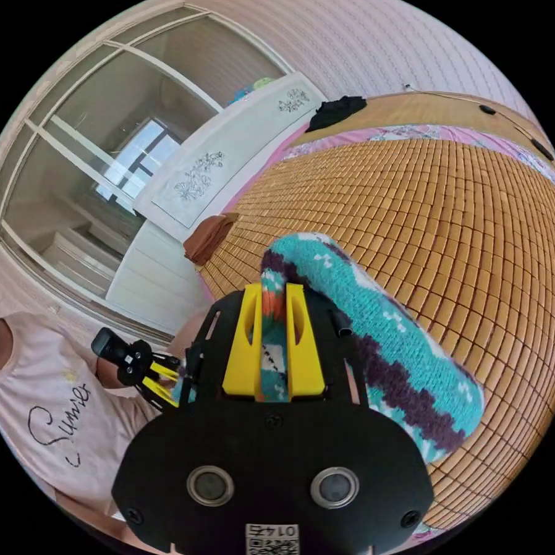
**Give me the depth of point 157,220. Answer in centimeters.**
95.7

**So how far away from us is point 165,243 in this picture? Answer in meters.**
1.095

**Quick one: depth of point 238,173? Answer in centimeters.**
108.8

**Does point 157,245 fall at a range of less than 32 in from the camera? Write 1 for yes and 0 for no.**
0

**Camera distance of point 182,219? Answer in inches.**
40.5

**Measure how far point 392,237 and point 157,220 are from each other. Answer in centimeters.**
124.4

